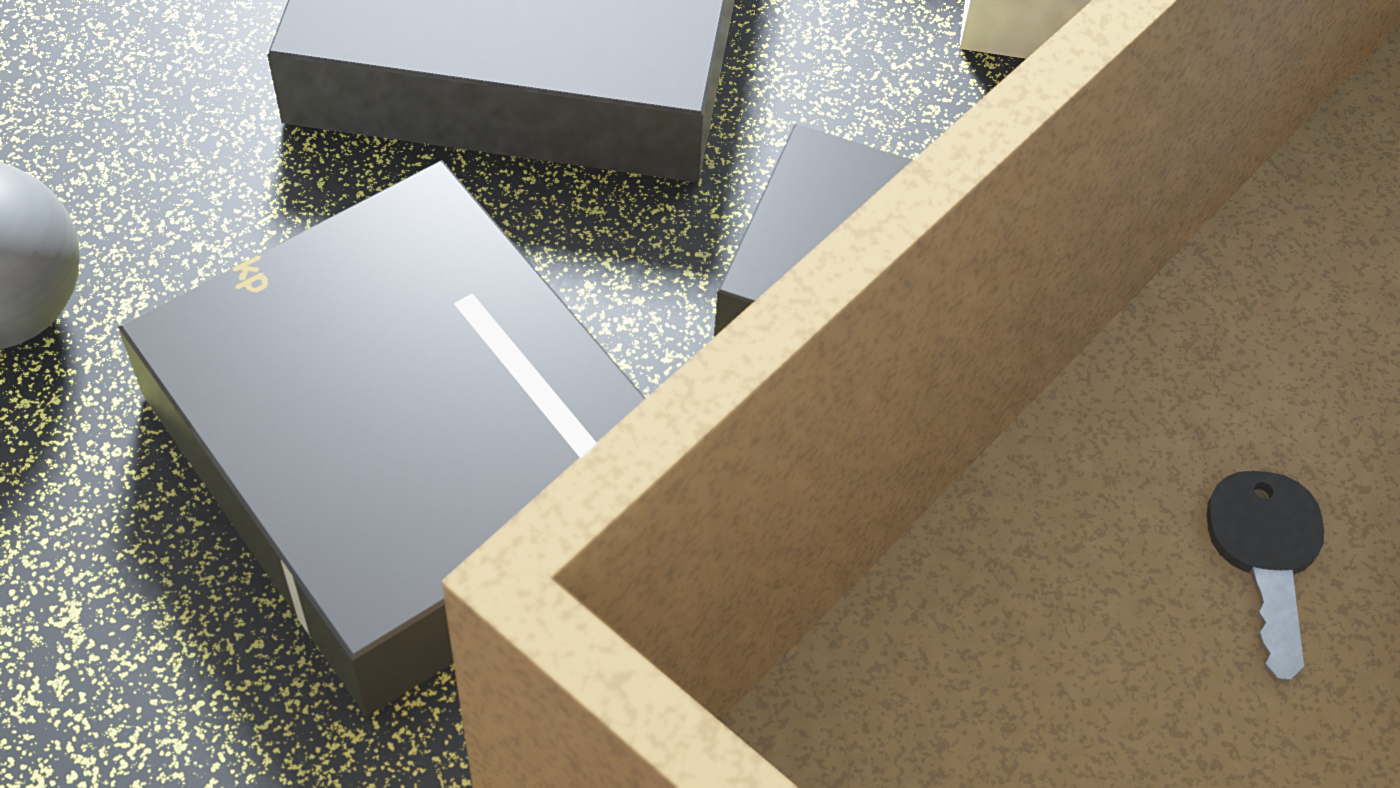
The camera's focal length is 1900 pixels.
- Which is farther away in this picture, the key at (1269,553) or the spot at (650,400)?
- The key at (1269,553)
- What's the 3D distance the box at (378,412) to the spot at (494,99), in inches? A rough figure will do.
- Around 4 inches
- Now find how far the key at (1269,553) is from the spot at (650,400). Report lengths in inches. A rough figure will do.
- Around 7 inches
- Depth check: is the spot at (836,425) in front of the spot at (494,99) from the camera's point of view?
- Yes
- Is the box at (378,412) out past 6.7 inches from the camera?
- Yes
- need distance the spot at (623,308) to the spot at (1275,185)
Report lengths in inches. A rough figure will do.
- Around 6 inches
